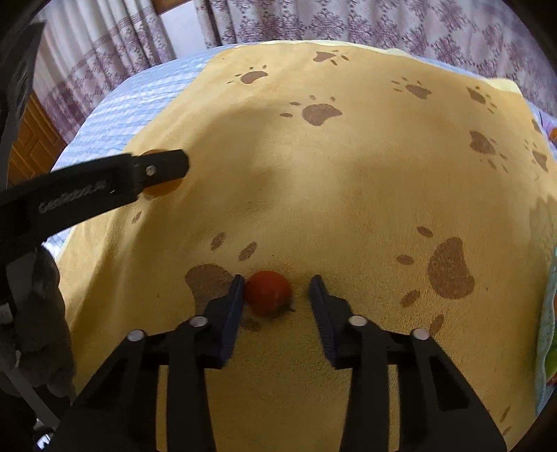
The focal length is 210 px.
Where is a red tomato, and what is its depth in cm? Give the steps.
Location: (267, 292)
Endpoints: (268, 270), (268, 316)
Apparent size = 316 - 270 = 46 px
Actual size ≈ 2.6 cm
Distance = focal length × actual size / apparent size = 210 × 2.6 / 46 = 11.9 cm
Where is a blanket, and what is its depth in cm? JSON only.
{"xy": [393, 176], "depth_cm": 14.4}
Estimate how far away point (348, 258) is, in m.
0.12
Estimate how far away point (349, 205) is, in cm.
14.1
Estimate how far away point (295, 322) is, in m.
0.11
